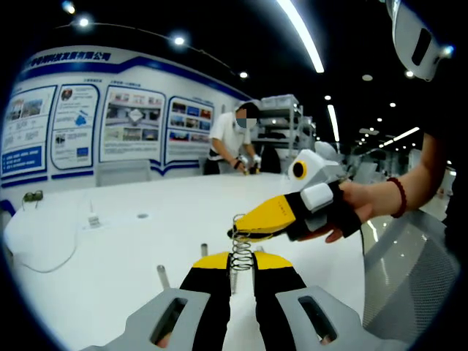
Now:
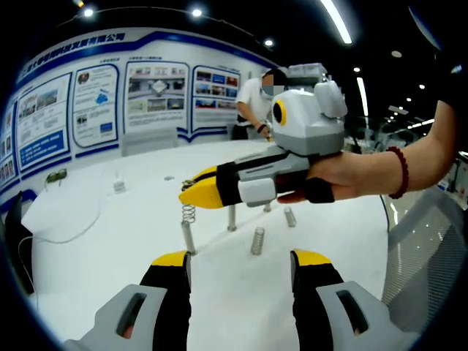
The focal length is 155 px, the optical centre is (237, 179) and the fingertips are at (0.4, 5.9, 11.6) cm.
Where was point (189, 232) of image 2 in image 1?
[165, 276]
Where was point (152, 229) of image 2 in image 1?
[129, 270]
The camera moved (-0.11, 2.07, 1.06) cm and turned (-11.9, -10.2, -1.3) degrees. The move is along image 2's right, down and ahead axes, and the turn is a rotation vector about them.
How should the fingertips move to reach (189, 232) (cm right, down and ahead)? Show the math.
Same point in image 1: (165, 276)
Lens distortion: too large to triangulate
Estimated depth ≈ 18.7 cm
Right of the camera ≈ -6.2 cm
Down from the camera ≈ 6.8 cm
Offset = (right, down, depth) - fingertips = (-6.2, 6.8, 18.7) - (0.4, 5.9, 11.6) = (-6.6, 0.9, 7.1) cm
Between the fingers? no
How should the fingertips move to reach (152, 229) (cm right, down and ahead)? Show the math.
Same point in image 1: (129, 270)
Lens distortion: too large to triangulate
Estimated depth ≈ 24.4 cm
Right of the camera ≈ -15.7 cm
Down from the camera ≈ 9.3 cm
Offset = (right, down, depth) - fingertips = (-15.7, 9.3, 24.4) - (0.4, 5.9, 11.6) = (-16.1, 3.4, 12.8) cm
Between the fingers? no
